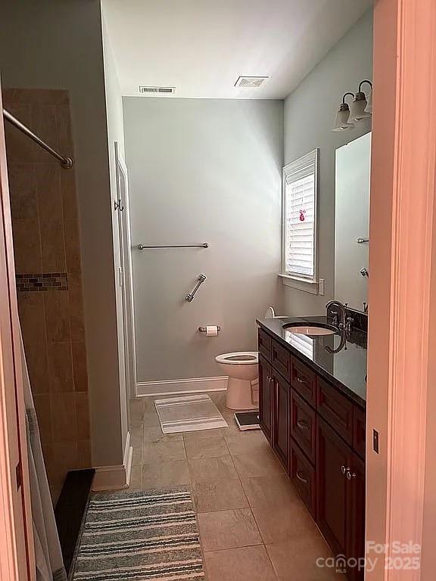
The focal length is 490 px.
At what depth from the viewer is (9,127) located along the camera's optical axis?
2.73 metres

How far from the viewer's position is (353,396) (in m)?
1.81

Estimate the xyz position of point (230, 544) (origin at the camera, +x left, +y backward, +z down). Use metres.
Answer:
(-0.06, -2.38, 1.23)

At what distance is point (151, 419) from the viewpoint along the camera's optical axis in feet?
13.3

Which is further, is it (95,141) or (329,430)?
(95,141)

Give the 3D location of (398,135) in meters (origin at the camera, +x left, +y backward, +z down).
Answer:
(-0.41, -1.11, -0.35)

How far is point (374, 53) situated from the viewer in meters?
1.19

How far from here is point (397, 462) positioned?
3.92 ft

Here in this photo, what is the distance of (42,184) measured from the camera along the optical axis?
2766mm

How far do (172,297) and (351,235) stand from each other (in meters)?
1.99

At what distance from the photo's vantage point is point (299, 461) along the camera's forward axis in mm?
2553

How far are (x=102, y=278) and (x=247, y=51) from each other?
1855 millimetres

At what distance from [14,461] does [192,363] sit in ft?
11.9

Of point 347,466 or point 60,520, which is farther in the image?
point 60,520

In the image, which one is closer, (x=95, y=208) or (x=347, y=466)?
(x=347, y=466)

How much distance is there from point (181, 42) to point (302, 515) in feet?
9.66

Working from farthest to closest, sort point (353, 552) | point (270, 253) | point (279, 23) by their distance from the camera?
point (270, 253) → point (279, 23) → point (353, 552)

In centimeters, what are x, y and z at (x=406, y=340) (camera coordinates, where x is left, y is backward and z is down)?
(-44, -115, 12)

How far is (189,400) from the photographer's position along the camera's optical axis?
446cm

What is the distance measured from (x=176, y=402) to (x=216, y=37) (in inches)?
116

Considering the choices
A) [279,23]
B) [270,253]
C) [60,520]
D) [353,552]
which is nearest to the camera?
[353,552]

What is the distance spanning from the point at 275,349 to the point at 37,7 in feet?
7.66

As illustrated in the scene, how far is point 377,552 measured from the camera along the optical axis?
1273 mm
